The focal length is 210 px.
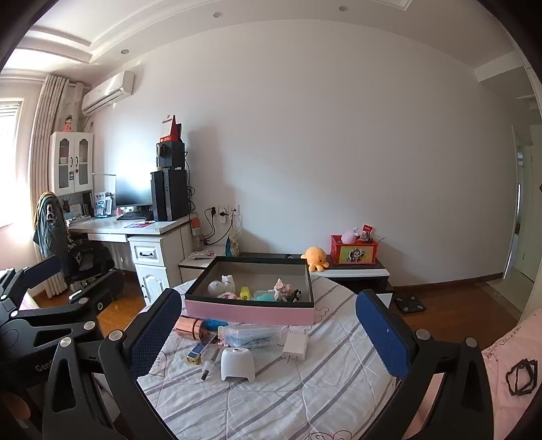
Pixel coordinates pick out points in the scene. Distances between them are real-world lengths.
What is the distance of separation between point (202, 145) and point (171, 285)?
1.11 m

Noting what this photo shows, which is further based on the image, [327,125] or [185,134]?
[185,134]

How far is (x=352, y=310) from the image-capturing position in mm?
430

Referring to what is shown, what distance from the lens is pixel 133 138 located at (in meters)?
1.59

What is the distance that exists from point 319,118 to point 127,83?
1.96 m

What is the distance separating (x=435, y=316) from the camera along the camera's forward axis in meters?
1.20

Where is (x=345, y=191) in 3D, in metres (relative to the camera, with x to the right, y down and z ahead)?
(0.595, -0.307, 1.493)

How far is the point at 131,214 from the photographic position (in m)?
1.62

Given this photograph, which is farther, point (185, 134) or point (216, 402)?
point (185, 134)

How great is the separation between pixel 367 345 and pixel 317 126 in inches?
59.11

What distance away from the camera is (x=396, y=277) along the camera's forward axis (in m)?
1.59

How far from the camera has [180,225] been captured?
142.7 cm

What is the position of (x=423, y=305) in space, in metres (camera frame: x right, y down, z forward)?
(1.362, 0.643, 1.351)

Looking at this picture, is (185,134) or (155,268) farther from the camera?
(185,134)

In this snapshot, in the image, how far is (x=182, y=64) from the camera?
1.38m

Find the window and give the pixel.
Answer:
[10,125]

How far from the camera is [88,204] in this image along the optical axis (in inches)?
70.18

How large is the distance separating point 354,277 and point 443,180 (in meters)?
1.27
